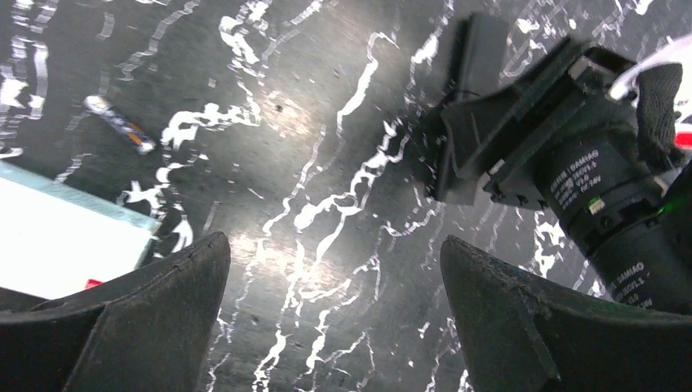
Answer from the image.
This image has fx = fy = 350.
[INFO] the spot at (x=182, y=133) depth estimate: 23.4 cm
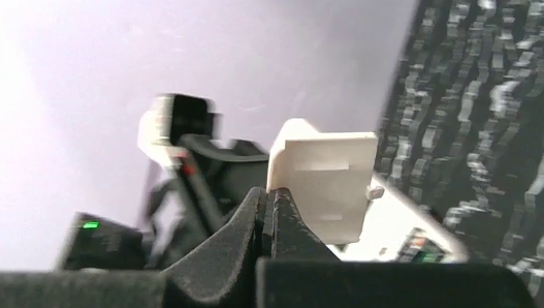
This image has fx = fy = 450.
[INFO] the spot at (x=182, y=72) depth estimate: 68.4 cm
